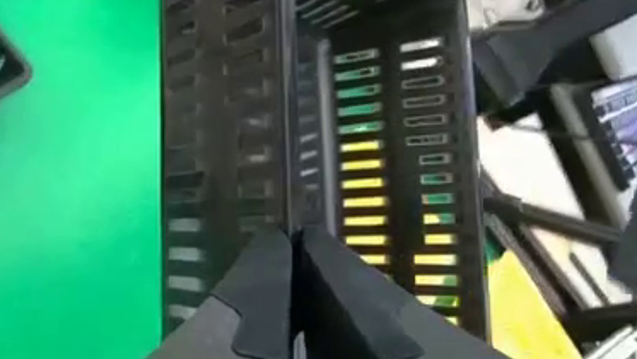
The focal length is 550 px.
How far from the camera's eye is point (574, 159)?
3.085 ft

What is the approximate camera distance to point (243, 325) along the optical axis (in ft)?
0.22

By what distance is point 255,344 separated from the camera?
0.06 metres

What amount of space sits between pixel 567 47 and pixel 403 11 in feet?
1.39

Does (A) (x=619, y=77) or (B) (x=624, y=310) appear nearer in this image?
(B) (x=624, y=310)

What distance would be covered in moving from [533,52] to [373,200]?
1.452ft

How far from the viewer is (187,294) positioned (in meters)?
0.14

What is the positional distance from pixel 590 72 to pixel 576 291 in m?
0.34

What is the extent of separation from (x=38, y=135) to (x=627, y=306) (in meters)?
0.71

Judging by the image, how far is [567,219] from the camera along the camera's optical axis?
0.69 metres

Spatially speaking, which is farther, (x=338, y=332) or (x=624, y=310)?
(x=624, y=310)

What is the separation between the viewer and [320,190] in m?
0.22

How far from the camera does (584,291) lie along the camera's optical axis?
81.7 centimetres

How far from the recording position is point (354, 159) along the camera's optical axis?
22.2 centimetres

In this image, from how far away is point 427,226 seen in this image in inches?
7.99

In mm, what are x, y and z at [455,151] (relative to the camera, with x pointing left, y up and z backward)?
(-47, 10, -201)

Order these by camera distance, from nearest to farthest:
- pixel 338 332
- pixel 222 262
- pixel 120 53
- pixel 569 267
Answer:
pixel 338 332
pixel 222 262
pixel 120 53
pixel 569 267

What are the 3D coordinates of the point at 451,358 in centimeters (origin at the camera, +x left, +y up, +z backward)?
(-1.4, -1.9, -6.1)

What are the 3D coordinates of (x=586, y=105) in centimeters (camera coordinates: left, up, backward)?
(-40.5, 11.5, -90.2)

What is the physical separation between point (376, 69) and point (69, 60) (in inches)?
11.52

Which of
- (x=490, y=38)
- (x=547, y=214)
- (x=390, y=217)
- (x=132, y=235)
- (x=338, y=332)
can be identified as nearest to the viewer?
(x=338, y=332)

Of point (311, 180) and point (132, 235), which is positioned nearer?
point (311, 180)

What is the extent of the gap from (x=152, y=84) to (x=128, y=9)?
0.241 ft
